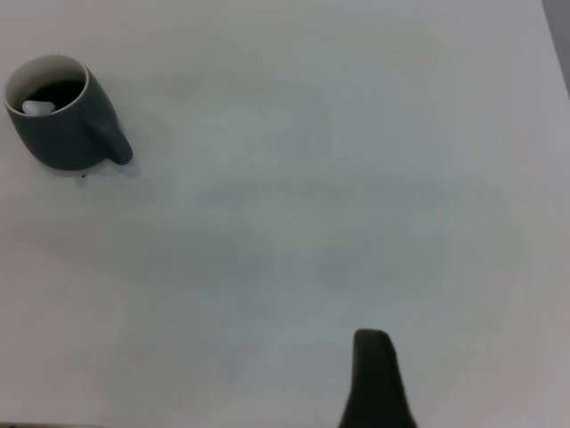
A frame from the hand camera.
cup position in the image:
(67, 134)
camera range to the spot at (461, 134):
57.8 cm
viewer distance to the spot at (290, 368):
45.7 cm
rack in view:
no
